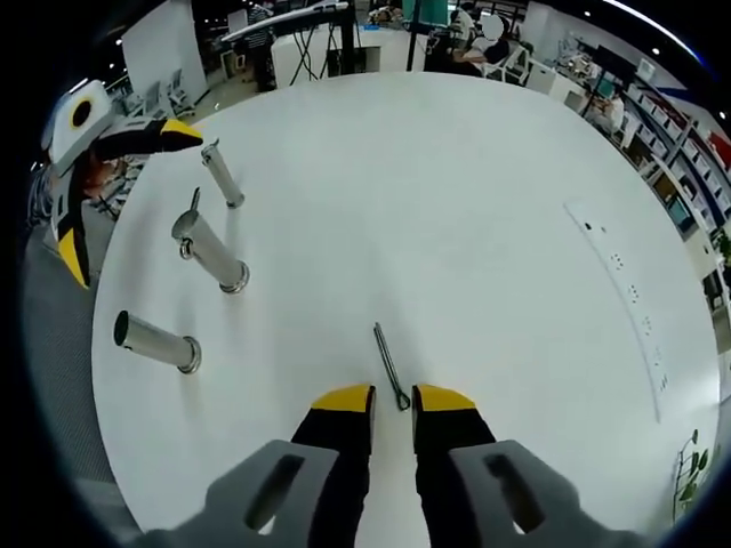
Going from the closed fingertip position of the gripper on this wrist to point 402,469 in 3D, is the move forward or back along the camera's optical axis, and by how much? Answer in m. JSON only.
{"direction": "back", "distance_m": 0.023}

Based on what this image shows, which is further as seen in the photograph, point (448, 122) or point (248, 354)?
point (448, 122)

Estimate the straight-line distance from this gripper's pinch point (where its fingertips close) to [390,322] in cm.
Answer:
4.0

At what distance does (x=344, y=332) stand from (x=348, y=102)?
328mm

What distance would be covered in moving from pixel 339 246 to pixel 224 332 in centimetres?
10.1

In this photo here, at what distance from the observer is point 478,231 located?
6.94 inches

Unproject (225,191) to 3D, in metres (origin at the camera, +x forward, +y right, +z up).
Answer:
(0.166, -0.132, 0.075)

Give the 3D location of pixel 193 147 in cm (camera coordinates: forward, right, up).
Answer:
(24.9, -29.0, 20.4)

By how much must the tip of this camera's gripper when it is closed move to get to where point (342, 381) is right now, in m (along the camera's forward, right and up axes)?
(0.000, -0.025, 0.004)

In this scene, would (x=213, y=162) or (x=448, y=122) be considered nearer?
(x=213, y=162)

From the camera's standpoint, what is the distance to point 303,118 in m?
0.261

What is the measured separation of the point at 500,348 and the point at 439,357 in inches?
1.66

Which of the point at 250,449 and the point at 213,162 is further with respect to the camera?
the point at 213,162

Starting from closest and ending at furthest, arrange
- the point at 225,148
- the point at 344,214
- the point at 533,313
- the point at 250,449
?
1. the point at 250,449
2. the point at 533,313
3. the point at 344,214
4. the point at 225,148

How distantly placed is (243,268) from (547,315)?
22.1cm

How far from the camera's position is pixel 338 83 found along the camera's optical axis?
33.5 cm

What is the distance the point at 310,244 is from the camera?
16.6 centimetres

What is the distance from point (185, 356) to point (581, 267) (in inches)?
12.75

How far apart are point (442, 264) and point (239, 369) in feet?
0.494

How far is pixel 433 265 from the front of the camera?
0.161 meters

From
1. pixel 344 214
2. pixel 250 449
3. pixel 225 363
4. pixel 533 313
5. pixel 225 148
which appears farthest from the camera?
pixel 225 148

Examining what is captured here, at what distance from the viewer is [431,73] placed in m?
0.397

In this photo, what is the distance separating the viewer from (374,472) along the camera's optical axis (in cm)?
10.1

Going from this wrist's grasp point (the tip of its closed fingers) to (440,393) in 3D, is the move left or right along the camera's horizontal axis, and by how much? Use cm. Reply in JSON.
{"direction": "right", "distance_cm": 2.3}

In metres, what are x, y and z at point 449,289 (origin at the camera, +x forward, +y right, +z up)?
(0.153, 0.045, -0.007)

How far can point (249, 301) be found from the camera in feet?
0.474

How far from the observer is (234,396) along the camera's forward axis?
0.116 metres
